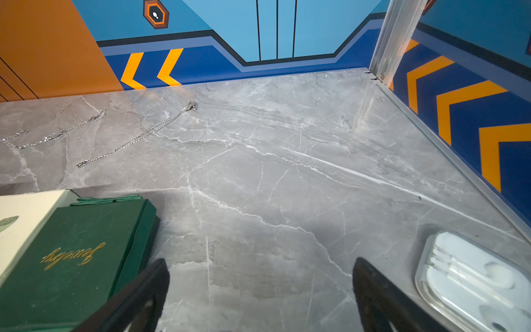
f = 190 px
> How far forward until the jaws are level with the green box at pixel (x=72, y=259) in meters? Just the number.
0.031
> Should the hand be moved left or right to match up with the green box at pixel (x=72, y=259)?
left
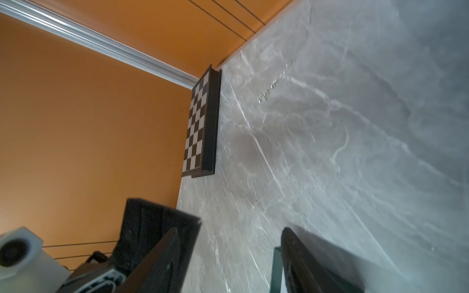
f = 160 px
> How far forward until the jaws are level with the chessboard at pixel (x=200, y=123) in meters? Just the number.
0.393
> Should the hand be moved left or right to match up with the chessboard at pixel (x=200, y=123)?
left
